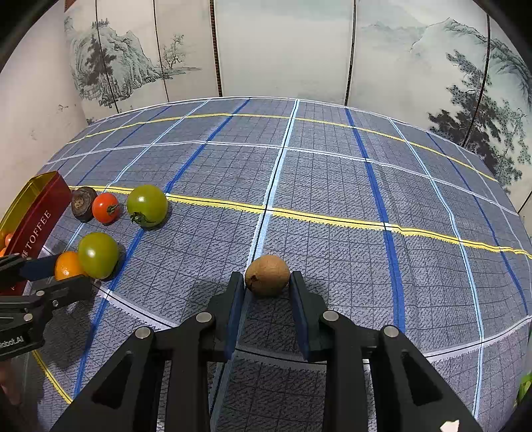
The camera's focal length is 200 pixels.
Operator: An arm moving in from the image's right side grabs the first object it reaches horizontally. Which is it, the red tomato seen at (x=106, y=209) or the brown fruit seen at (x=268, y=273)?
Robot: the brown fruit
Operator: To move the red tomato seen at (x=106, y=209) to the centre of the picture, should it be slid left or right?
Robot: right
